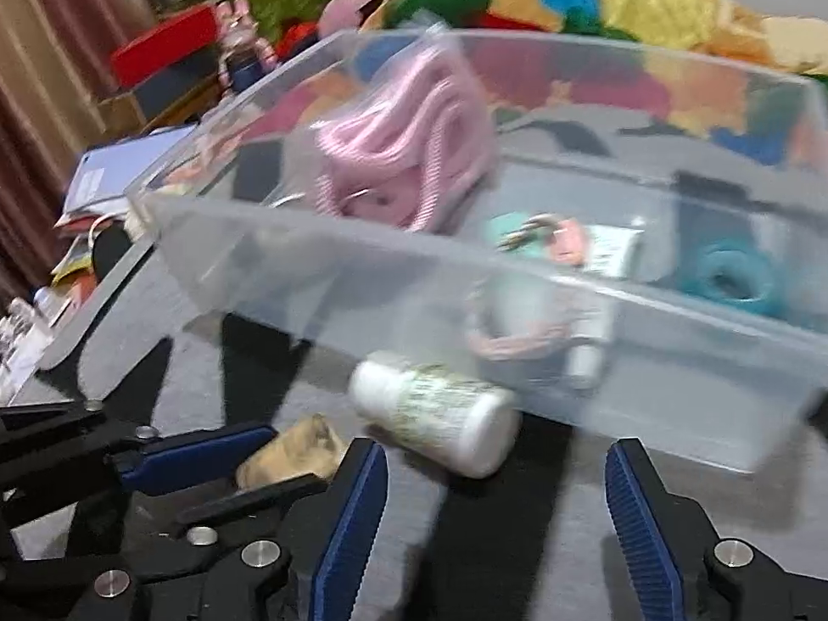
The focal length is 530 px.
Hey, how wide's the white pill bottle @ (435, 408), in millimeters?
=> 28 mm
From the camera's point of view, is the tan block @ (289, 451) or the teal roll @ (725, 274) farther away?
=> the teal roll
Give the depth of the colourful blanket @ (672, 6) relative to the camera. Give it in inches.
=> 25.8 in
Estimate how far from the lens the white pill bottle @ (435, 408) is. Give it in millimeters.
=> 152 mm
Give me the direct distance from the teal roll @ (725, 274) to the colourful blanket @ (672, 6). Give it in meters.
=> 0.681 m
